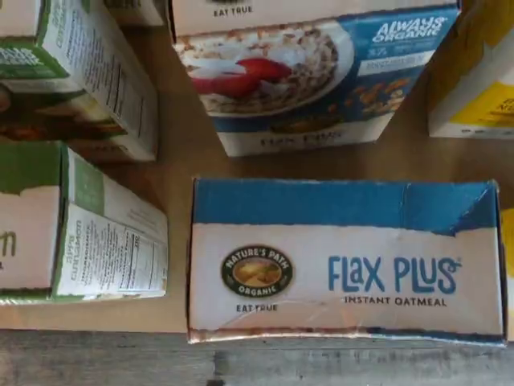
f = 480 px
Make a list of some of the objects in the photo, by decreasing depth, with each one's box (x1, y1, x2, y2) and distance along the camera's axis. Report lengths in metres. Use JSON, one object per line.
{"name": "brown cardboard sheet", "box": [0, 30, 514, 332], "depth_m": 0.409}
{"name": "yellow white box", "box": [427, 0, 514, 139], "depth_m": 0.320}
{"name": "blue white oatmeal box", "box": [173, 0, 459, 156], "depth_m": 0.248}
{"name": "green white oatmeal box", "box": [0, 0, 158, 162], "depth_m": 0.244}
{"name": "green white oatmeal box", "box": [0, 142, 168, 303], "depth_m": 0.203}
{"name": "blue white oatmeal box", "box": [188, 179, 507, 345], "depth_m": 0.196}

